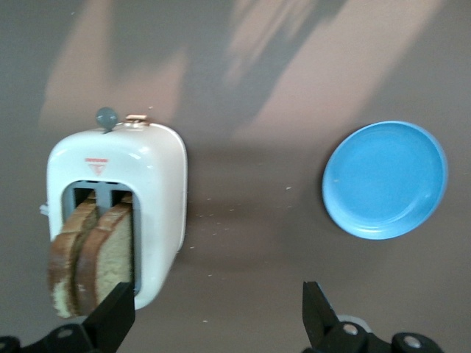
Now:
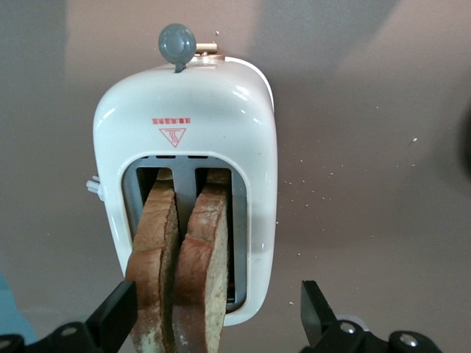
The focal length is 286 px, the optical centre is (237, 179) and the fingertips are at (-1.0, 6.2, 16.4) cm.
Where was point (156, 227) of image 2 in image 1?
[77, 222]
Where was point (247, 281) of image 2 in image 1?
[141, 271]
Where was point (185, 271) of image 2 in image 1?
[88, 243]
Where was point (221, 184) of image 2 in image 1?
[129, 203]
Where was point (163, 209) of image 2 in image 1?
[85, 213]
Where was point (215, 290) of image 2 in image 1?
[111, 266]
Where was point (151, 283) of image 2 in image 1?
[65, 250]
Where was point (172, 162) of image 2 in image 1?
[96, 185]
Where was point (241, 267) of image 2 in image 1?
[139, 261]
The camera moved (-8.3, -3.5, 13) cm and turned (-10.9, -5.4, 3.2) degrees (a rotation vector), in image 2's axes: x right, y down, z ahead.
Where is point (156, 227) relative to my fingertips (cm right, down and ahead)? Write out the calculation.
In image 1: (77, 222)
Lens distortion: small
Without the rotation = (77, 222) rotated by (10.9, 5.4, -3.2) degrees = (113, 174)
Parallax in y = 174 - 227 = -53 px
Pixels from centre = 174 - 179 = -5 px
Depth = (focal length × move down - pixels from centre × move ahead) / parallax = (286 × (-3.5) - (-5) × 13) / (-53) = (-1001 - (-65)) / (-53) = -936 / (-53) = 17.7 cm
Right of the camera = (x - centre x) × depth / focal length = (156 - 237) × 17.7 / 286 = -5.0 cm
Down from the camera = (y - centre y) × depth / focal length = (227 - 179) × 17.7 / 286 = 3.0 cm
Offset = (right, down, depth) - fingertips = (-5.0, 3.0, 17.7) - (-1.0, 6.2, 16.4) = (-4.0, -3.2, 1.3) cm
Would closing now pinch that exact spot? no
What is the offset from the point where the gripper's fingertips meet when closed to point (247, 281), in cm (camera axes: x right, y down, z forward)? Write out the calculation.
In image 1: (141, 271)
Lens distortion: small
Without the rotation = (141, 271) rotated by (10.9, 5.4, -3.2) degrees = (177, 216)
Parallax in x = 177 - 247 = -70 px
Pixels from centre = 177 - 237 = -60 px
Depth = (focal length × move right - pixels from centre × move ahead) / parallax = (286 × (-8.3) - (-60) × 13) / (-70) = (-2373.8 - (-780)) / (-70) = -1593.8 / (-70) = 22.8 cm
Right of the camera = (x - centre x) × depth / focal length = (247 - 237) × 22.8 / 286 = 0.8 cm
Down from the camera = (y - centre y) × depth / focal length = (281 - 179) × 22.8 / 286 = 8.1 cm
Offset = (right, down, depth) - fingertips = (0.8, 8.1, 22.8) - (-1.0, 6.2, 16.4) = (1.8, 1.9, 6.4) cm
Would closing now pinch that exact spot? no
